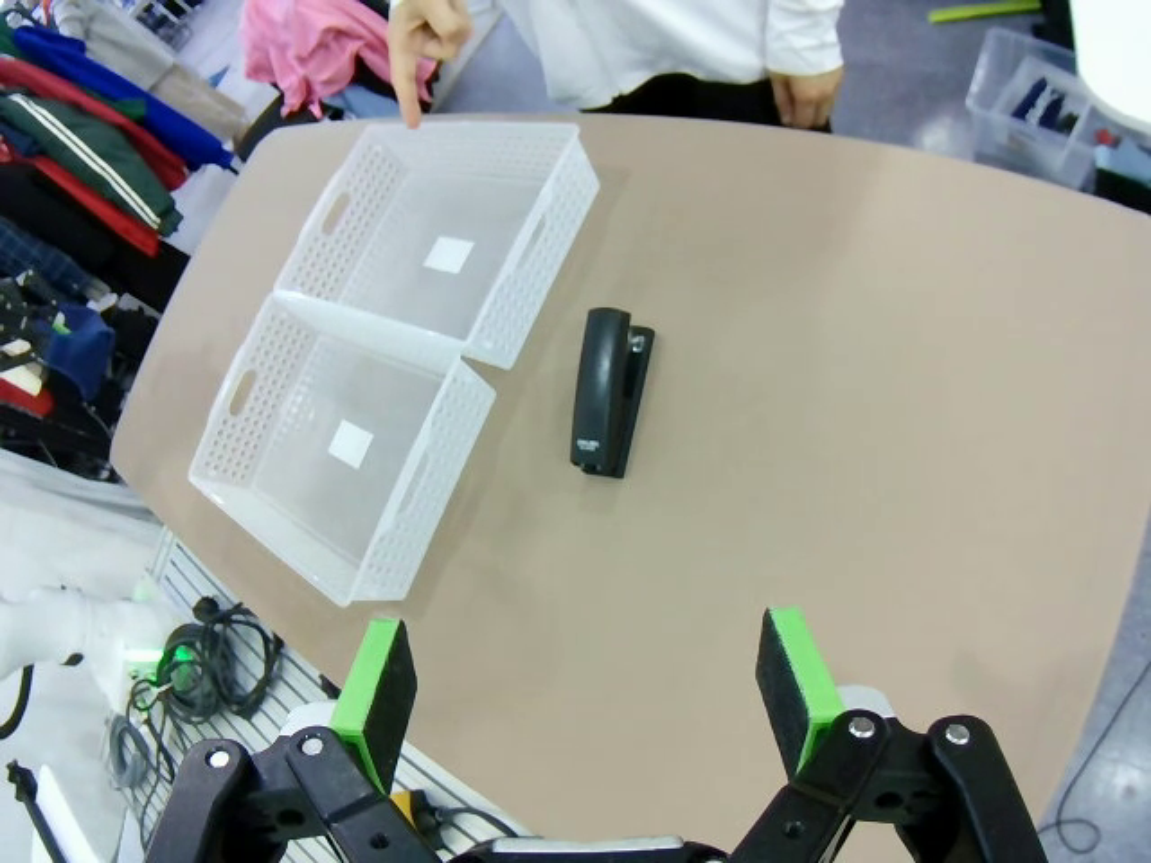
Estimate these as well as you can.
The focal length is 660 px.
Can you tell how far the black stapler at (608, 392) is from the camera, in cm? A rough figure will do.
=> 45
